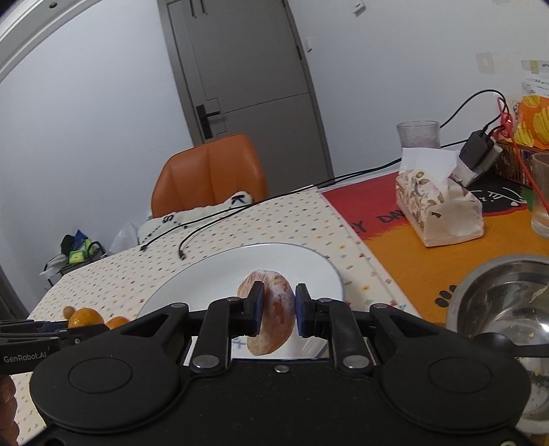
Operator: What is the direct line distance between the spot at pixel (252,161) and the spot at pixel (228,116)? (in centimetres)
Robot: 96.0
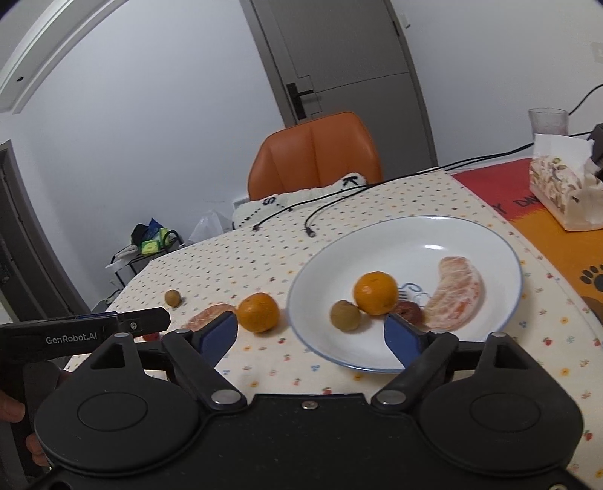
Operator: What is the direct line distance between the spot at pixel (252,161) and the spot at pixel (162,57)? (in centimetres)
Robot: 100.3
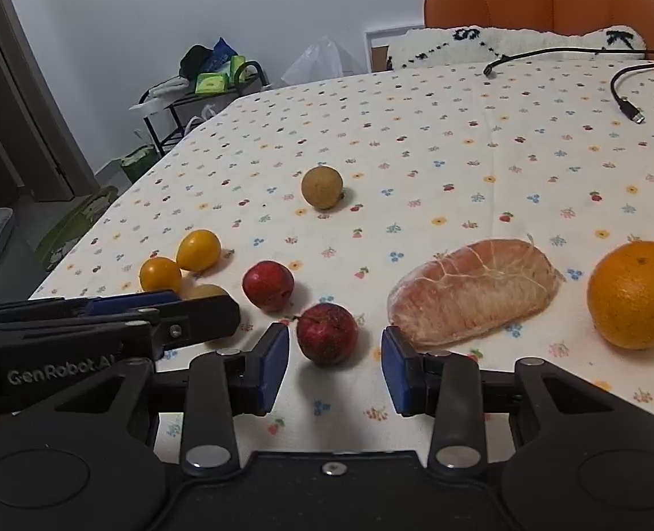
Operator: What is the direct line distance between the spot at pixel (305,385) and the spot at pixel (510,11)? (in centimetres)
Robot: 78.6
